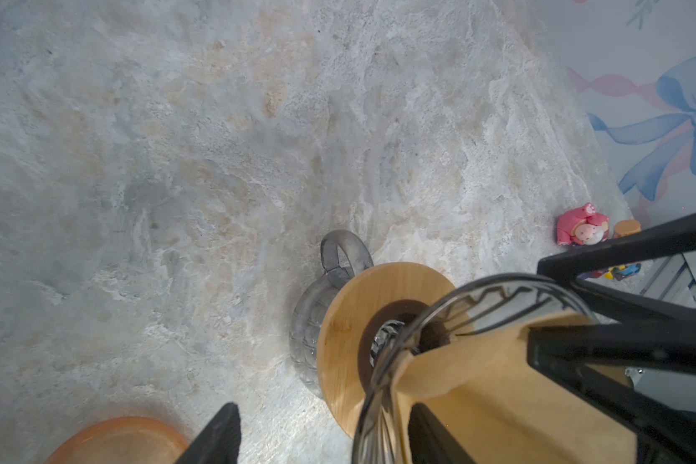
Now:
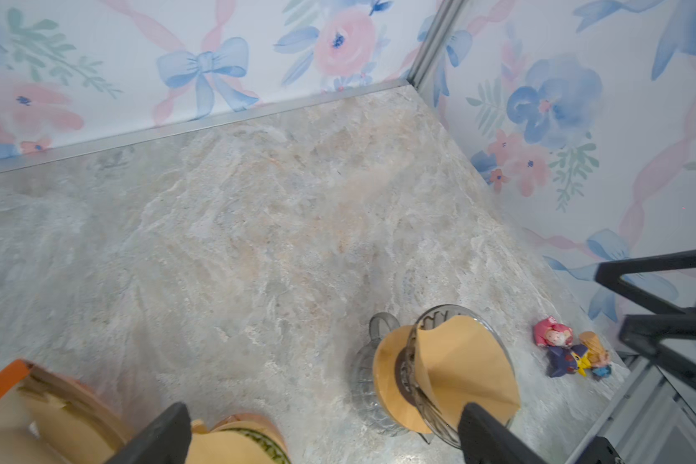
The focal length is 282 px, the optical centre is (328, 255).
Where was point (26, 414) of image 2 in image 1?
out of view
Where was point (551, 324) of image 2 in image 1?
[587, 215]
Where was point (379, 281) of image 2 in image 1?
[341, 166]
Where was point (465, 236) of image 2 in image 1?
[481, 78]
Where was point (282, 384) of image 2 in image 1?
[180, 356]
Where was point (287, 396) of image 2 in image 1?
[193, 371]
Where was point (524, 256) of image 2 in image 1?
[561, 110]
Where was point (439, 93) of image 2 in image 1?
out of view
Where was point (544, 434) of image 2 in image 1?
hidden
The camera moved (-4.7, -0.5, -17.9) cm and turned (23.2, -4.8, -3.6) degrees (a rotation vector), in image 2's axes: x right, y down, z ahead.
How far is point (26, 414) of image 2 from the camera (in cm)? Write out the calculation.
Match in image 1: out of view, so can't triangulate
Estimated depth: about 26.1 cm
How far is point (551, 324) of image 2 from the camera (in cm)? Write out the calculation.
Match in image 1: (587, 215)
Lens distortion: small
With the camera's turn undone = (587, 215) rotated by (-23.2, 4.8, 3.6) degrees = (645, 353)
Disparity in x = 645 - 551 = 94 px
Pixels from centre = 645 - 328 = 317 px
Depth = (focal length * move right - pixels from centre * move ahead) / disparity = (282 * (-4.7) - 317 * (-17.9)) / 94 = (-1325.4 - (-5674.3)) / 94 = 4348.9 / 94 = 46.3 cm
